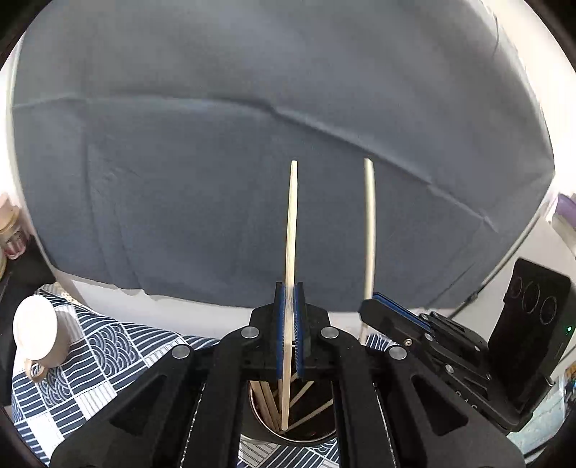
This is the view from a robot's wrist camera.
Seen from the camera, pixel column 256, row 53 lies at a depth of 13.0 cm.
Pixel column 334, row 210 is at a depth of 24.3 cm.
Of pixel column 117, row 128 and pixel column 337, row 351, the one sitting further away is pixel column 117, row 128.
